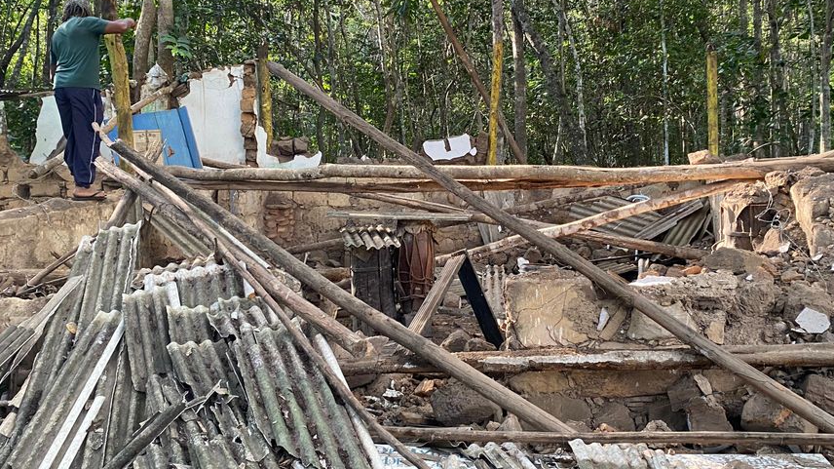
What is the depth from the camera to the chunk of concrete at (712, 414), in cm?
430.5
